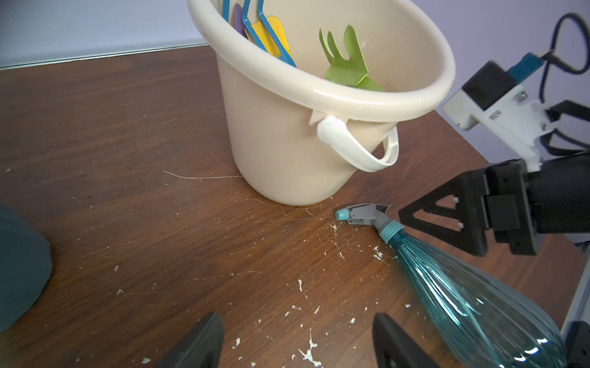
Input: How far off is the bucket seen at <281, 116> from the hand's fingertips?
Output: Approx. 11.7 cm.
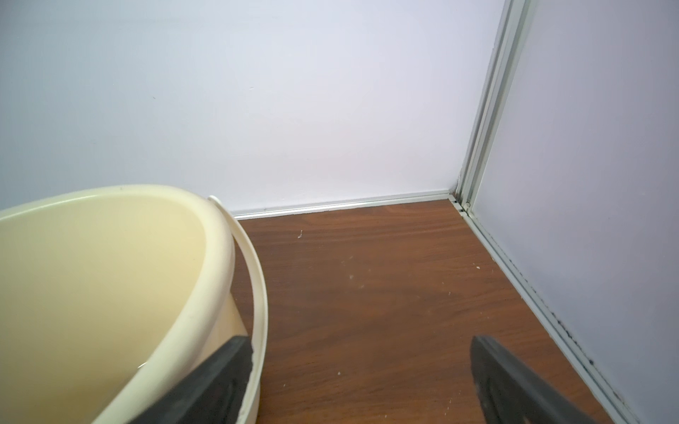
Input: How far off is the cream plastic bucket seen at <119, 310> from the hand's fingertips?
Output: Approx. 24.0 cm.
